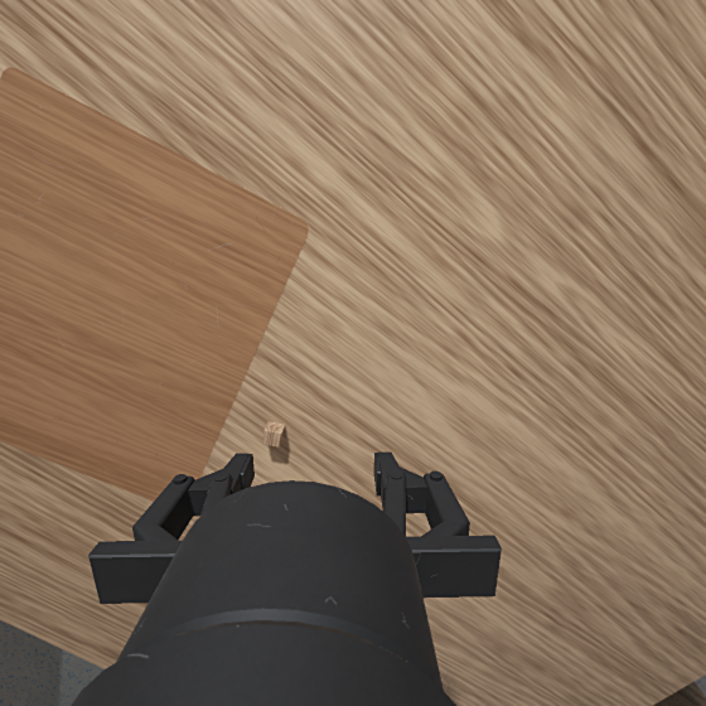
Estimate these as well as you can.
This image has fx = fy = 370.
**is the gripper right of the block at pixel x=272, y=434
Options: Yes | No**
Yes

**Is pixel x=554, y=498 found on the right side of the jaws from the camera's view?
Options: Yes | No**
Yes

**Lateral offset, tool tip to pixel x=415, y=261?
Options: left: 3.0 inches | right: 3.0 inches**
right: 3.0 inches

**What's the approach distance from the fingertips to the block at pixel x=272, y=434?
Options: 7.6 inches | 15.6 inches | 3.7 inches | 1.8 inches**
7.6 inches

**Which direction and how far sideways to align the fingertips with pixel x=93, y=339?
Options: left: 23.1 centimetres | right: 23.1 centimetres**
left: 23.1 centimetres

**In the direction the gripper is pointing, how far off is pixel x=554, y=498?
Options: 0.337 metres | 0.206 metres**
0.206 metres

